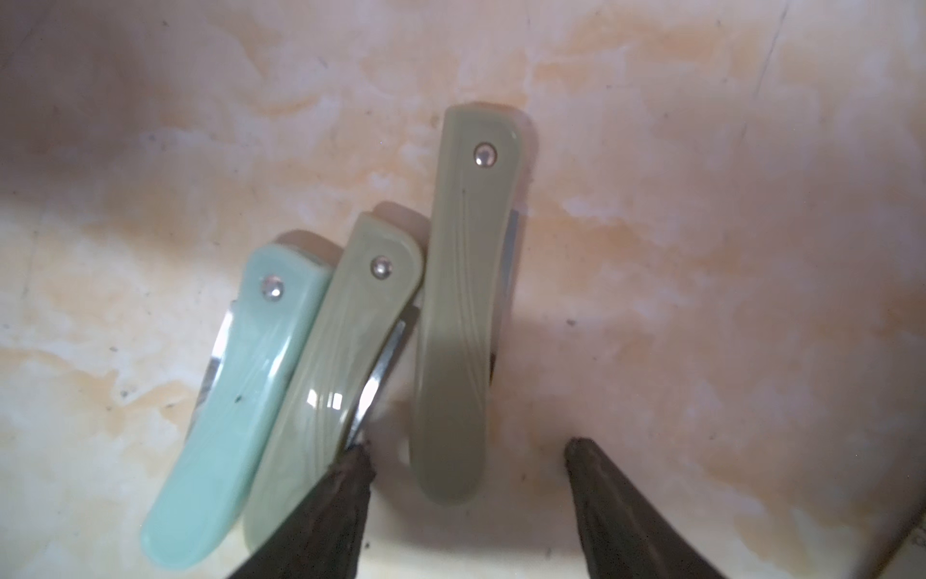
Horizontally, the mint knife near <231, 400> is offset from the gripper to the left.
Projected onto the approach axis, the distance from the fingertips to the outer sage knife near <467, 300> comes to 0.5 inches.
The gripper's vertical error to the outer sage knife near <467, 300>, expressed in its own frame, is 1.8 inches up.
